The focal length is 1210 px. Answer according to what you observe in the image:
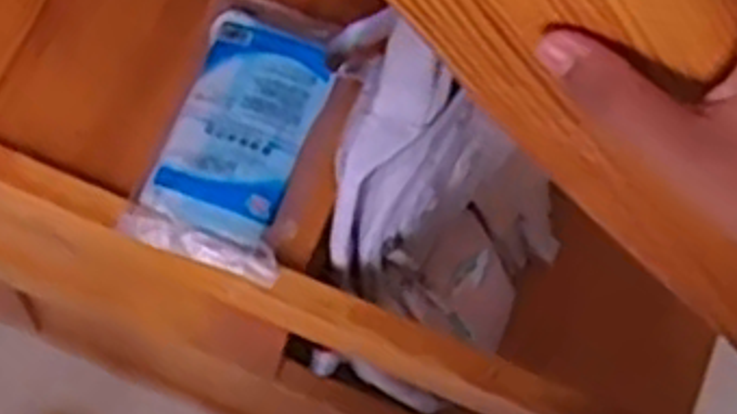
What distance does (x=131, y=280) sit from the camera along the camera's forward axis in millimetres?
1054

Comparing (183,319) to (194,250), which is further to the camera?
(183,319)

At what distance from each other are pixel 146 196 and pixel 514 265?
0.387 metres

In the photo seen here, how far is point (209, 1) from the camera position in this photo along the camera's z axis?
3.233ft

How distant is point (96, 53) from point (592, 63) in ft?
2.058

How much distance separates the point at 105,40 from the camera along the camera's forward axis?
971 mm

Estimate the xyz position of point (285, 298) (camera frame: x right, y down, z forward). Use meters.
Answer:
(-0.063, 0.068, 0.902)

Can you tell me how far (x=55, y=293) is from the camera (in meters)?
1.239

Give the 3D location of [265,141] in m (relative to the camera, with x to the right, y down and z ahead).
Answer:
(-0.080, -0.051, 0.937)

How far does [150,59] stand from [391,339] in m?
0.296

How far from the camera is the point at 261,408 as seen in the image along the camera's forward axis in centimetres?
133.3

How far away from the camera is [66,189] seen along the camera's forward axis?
0.902 metres

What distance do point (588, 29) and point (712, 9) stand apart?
0.132 ft

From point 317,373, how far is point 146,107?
32.9 cm

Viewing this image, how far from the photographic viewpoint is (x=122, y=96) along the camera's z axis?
3.108 feet

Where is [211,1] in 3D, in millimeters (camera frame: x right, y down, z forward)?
(-129, -169, 985)

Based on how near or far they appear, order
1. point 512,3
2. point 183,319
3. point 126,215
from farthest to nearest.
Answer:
point 183,319
point 126,215
point 512,3

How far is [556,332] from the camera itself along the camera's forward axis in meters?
1.157

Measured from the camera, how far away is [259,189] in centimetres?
92.0

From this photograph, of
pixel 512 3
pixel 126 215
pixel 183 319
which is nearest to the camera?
pixel 512 3

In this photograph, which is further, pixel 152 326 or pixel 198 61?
pixel 152 326

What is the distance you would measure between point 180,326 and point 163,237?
24.7cm
